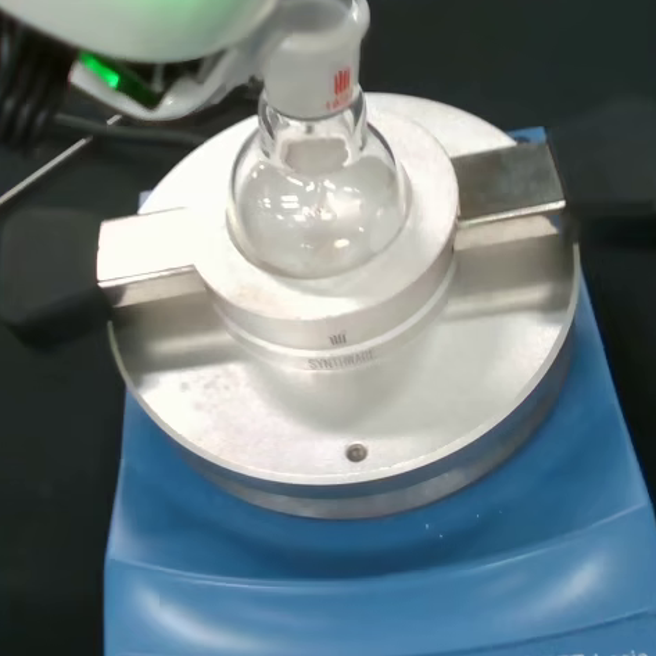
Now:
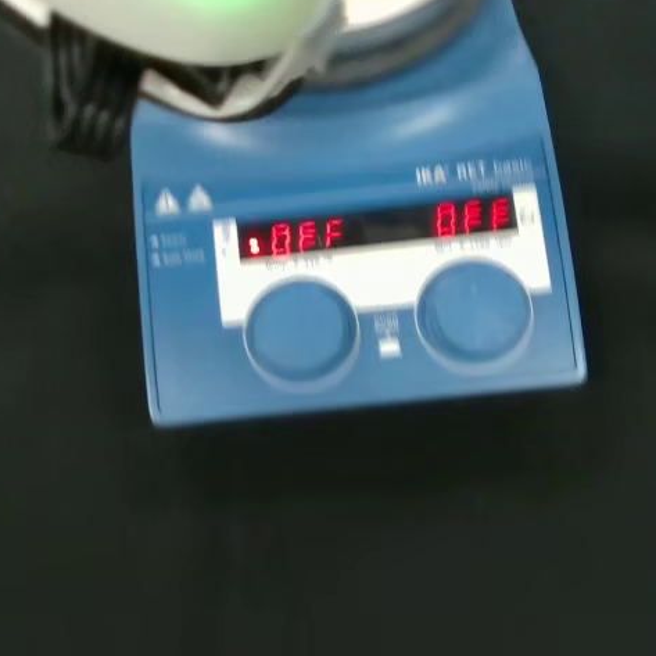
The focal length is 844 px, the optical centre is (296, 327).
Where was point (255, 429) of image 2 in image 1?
out of view
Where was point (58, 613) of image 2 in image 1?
out of view
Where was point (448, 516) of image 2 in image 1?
out of view
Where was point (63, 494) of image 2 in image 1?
out of view
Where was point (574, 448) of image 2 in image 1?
out of view
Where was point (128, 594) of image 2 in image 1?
out of view
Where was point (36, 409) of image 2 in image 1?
out of view
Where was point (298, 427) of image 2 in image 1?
out of view
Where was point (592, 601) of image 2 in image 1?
out of view
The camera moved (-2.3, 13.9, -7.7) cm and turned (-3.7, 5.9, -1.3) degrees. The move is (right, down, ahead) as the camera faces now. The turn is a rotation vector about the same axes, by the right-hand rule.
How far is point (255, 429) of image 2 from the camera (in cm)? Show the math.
In image 1: out of view, so can't triangulate
Estimated depth: about 32.7 cm
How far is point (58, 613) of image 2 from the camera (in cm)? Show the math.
In image 1: out of view, so can't triangulate
Estimated depth: about 30.0 cm
